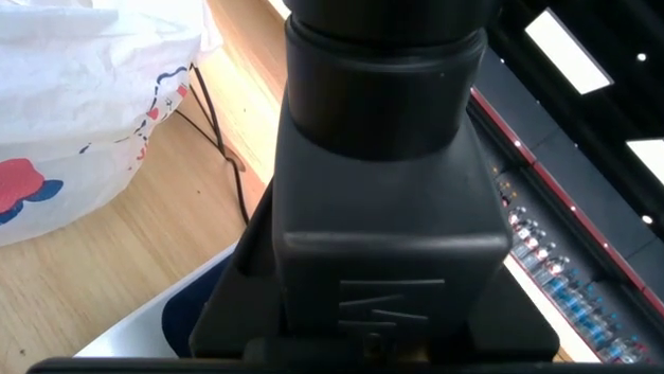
what depth is the surface at (658, 241) at
Answer in m. Roughly is fine. Number only.
1.7
How much larger is the depth of the surface at (535, 238) than that of the surface at (49, 217)? Answer in m. Roughly is fine. Number only.
1.6
If I'm looking through this camera, how far away is the surface at (638, 267)? Answer in m. Roughly is fine. Number only.
1.7
How big is the depth gap between the surface at (632, 262) and the surface at (341, 23)? Answer in m. Roughly is fine. Number only.
1.7
Is the gap between the camera and the surface at (108, 157) smaller than 0.36 m?
yep
